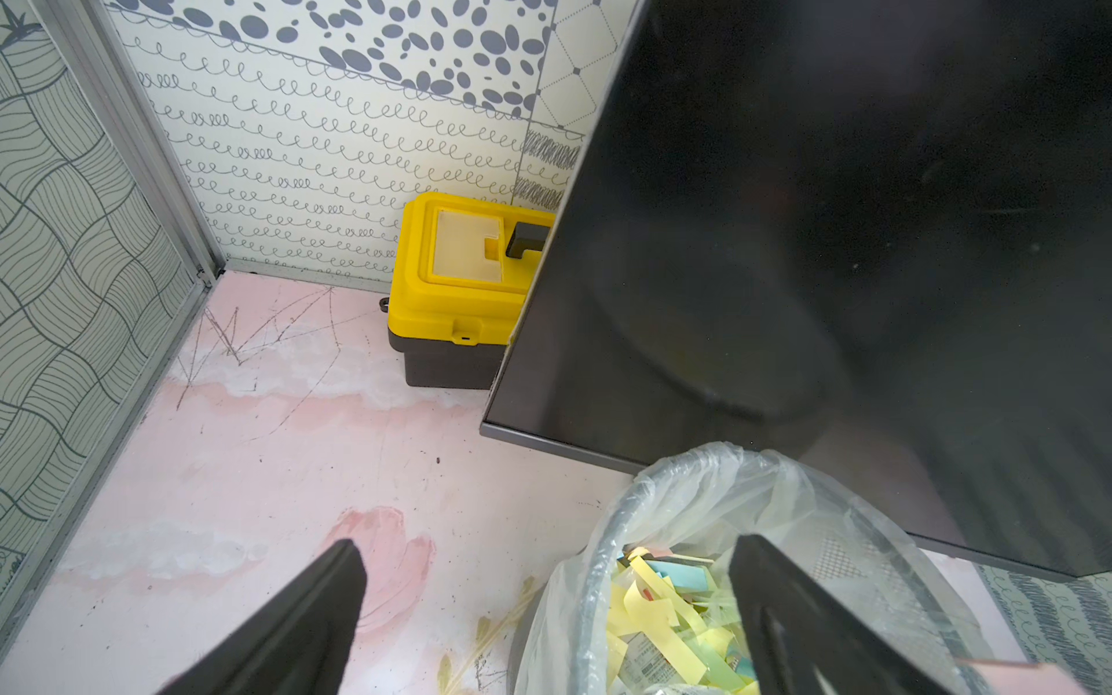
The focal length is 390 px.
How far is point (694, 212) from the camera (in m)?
0.155
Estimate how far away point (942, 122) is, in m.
0.126
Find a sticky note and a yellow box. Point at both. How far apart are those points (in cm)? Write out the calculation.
Sticky note: pixel (646, 575), depth ≈ 34.4 cm
Yellow box: pixel (461, 305), depth ≈ 38.0 cm
Gap in the image plane ≈ 28.4 cm
Depth gap = 38.0 − 34.4 = 3.6 cm
Straight-line distance = √(gap in the image plane² + depth gap²) = √(28.4² + 3.6²) = 28.6 cm
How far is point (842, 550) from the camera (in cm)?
24.5
